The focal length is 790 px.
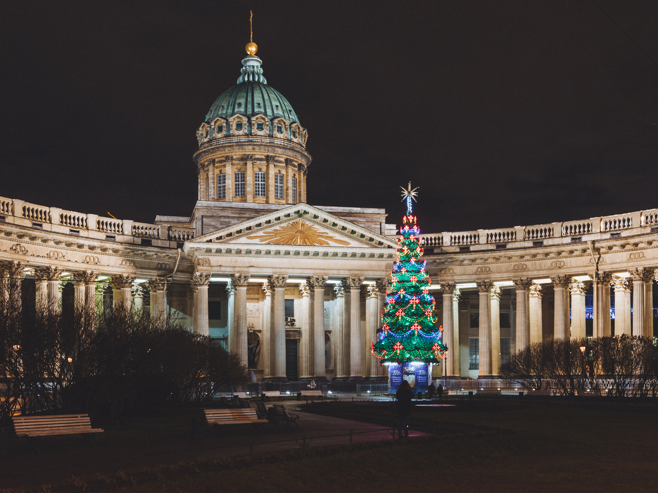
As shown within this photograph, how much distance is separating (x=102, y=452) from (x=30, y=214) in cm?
3270

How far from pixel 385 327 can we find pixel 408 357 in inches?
85.7

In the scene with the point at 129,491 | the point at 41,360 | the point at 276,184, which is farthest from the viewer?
the point at 276,184

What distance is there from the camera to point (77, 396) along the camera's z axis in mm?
26353

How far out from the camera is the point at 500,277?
5719 centimetres

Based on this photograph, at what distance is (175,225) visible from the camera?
59.4 m

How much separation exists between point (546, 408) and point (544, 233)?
25.5 metres

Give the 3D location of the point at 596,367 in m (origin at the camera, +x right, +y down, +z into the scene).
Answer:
(13.80, 6.26, 41.54)

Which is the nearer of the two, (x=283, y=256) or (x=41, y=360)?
(x=41, y=360)

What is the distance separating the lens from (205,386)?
39.0 meters

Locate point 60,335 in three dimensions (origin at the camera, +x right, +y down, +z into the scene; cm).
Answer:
(-911, 302, 2668)

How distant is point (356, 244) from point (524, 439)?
34558mm

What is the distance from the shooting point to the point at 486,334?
57084mm

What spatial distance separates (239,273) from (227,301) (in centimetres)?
613

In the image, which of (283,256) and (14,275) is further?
(283,256)

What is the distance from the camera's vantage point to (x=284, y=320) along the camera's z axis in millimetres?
55538

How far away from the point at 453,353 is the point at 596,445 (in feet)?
121

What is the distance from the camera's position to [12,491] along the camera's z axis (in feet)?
44.7

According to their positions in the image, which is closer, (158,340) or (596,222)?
(158,340)

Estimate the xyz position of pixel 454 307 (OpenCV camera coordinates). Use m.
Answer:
(9.28, 4.54, 58.97)

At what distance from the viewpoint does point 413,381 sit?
4751 centimetres

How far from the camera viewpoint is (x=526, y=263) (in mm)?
56125

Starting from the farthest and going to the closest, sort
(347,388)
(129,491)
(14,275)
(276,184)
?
(276,184), (347,388), (14,275), (129,491)
